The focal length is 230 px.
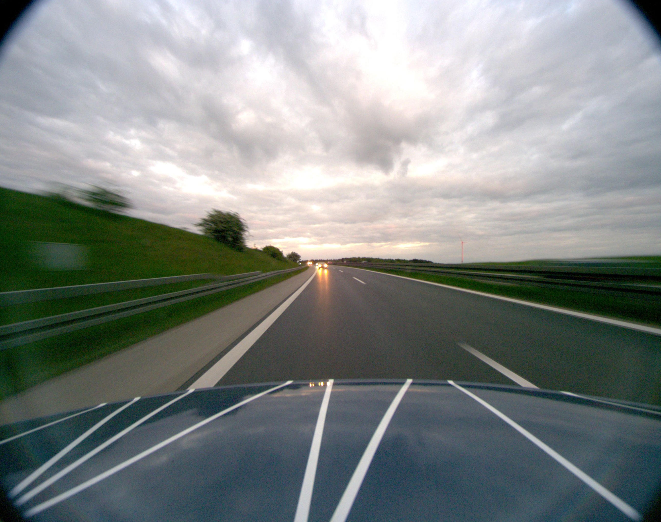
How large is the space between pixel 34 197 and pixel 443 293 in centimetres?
2297

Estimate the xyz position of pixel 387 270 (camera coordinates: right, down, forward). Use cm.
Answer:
(703, 91, 2940)

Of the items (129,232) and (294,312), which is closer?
(294,312)

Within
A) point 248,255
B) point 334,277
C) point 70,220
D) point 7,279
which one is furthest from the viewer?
point 248,255

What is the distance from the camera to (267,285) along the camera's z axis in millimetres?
15434

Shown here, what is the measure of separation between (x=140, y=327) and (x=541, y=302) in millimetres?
12360

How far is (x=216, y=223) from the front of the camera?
31488 millimetres

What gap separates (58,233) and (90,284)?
18.1 ft

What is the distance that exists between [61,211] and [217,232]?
1875cm

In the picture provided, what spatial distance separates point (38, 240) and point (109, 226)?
6164 millimetres

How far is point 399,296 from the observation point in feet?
33.5

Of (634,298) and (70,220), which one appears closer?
(634,298)

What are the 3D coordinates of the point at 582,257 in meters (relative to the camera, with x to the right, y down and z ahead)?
(26.78, -0.70, 24.77)

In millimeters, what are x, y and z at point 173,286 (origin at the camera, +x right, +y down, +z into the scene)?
(-4446, 641, 6524)

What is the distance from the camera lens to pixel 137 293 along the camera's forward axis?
5306 millimetres

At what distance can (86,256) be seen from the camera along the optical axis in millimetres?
9671

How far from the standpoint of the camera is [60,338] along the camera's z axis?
365cm

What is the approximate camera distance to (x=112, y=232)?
13913mm

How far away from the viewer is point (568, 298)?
800 cm

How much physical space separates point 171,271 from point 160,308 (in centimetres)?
820

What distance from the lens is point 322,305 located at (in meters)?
8.62

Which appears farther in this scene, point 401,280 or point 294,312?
point 401,280

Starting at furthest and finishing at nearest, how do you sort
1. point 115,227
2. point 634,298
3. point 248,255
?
point 248,255 → point 115,227 → point 634,298
